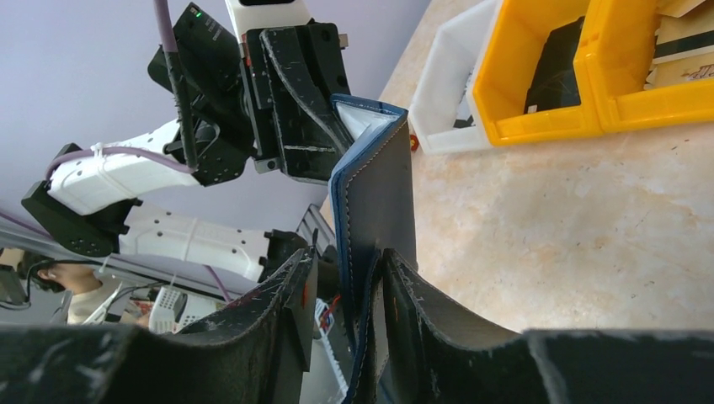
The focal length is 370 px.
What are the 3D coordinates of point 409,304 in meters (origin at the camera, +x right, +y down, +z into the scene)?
(0.013, 0.024, 0.087)

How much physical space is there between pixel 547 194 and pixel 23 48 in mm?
840

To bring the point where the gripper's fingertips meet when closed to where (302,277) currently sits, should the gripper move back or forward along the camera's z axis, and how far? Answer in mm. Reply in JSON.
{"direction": "back", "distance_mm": 41}

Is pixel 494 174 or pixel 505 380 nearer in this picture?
pixel 505 380

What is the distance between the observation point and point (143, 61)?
677 millimetres

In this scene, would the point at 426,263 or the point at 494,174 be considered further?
the point at 426,263

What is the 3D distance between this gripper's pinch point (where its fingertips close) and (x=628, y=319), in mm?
244

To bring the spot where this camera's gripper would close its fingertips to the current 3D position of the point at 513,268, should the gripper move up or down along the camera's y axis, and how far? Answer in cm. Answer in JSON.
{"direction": "down", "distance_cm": 4.4}

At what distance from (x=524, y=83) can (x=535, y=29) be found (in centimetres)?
6.8

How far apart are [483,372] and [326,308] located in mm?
616

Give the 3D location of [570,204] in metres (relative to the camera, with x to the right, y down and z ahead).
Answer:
(0.200, 0.000, 0.338)

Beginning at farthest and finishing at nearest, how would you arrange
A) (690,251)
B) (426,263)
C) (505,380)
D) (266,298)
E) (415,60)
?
1. (415,60)
2. (426,263)
3. (690,251)
4. (266,298)
5. (505,380)

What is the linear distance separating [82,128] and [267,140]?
0.63 m

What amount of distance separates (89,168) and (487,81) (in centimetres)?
44.7

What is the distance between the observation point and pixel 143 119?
2.335 feet

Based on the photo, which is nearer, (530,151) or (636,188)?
(636,188)

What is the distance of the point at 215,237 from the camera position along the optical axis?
1.719 feet

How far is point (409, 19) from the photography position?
32.56 inches

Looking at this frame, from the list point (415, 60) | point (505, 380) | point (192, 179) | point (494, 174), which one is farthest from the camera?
point (415, 60)

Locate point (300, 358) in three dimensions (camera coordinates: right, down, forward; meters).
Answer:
(-0.016, 0.043, 0.102)

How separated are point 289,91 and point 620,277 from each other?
28.4cm

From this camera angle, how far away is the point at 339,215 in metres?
0.12

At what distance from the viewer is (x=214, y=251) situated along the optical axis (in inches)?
20.41

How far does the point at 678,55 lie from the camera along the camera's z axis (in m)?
0.29

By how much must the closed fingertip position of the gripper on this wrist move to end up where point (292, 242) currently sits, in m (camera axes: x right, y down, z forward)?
(-0.097, 0.039, 0.421)

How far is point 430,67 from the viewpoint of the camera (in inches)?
19.81

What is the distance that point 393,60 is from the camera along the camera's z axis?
846mm
